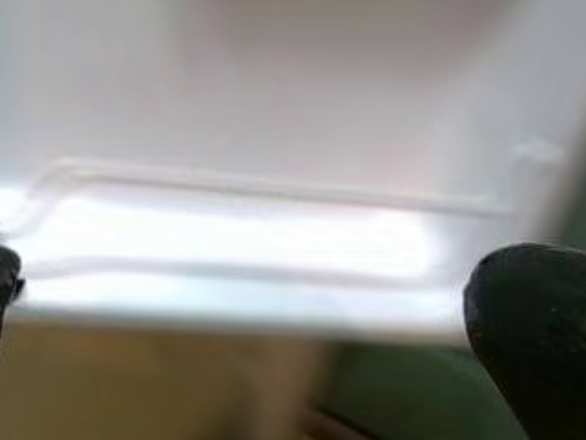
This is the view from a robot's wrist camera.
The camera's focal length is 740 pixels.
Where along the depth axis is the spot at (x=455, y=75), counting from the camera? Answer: The spot at (x=455, y=75) sits about 296 mm away.
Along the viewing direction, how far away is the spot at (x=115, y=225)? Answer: The depth is 295 mm.
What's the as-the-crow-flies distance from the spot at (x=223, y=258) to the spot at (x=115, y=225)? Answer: roughly 46 mm
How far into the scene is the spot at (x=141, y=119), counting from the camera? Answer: About 283 mm from the camera.
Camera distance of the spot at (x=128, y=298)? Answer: 280 mm.
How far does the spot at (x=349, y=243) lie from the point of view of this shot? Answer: 316 mm.
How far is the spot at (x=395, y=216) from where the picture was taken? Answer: 320 mm, roughly.
